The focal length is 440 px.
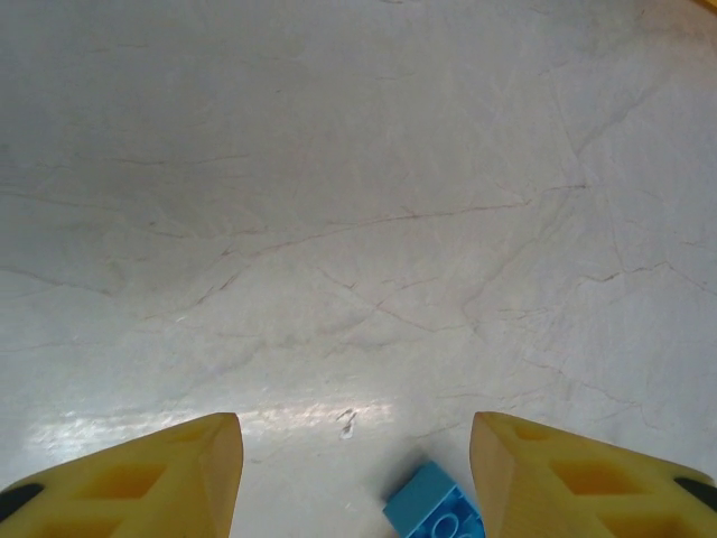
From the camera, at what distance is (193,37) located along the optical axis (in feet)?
0.45

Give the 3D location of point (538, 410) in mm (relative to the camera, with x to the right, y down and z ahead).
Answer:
(97, 73, 227)

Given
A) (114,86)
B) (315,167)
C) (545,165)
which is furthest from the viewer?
(545,165)

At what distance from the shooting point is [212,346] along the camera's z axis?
156 mm

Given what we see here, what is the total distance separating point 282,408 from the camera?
17.0cm

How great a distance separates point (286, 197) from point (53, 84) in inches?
2.98

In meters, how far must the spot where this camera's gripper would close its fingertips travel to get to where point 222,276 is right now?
0.08

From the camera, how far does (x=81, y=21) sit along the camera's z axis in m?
0.13

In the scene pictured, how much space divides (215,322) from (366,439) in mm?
83

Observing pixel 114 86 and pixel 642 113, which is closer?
pixel 114 86

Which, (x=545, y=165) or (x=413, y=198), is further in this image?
(x=545, y=165)

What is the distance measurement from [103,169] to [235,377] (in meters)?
0.08

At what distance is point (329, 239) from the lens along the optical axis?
167 millimetres

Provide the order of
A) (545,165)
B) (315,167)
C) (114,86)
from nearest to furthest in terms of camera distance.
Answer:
(114,86)
(315,167)
(545,165)

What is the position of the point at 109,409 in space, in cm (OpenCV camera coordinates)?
(-8.1, 4.6, 14.5)

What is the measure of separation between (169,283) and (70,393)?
0.153ft

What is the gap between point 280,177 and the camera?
0.16m

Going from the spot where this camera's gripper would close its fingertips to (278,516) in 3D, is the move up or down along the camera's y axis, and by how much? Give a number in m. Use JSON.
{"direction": "down", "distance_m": 0.064}

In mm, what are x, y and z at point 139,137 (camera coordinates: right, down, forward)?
(-67, -42, 137)

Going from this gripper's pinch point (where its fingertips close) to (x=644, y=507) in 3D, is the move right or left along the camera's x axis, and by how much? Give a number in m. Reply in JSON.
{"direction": "right", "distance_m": 0.038}

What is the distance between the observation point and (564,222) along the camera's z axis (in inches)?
8.38

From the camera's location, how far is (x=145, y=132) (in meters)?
0.14

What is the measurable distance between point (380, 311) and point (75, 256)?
109 millimetres

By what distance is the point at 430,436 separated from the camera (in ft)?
0.66

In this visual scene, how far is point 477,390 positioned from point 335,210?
11.1 centimetres

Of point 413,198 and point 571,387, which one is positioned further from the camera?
point 571,387

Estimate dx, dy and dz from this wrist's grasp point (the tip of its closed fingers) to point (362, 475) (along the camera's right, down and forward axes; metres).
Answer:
(0.004, 0.054, 0.097)
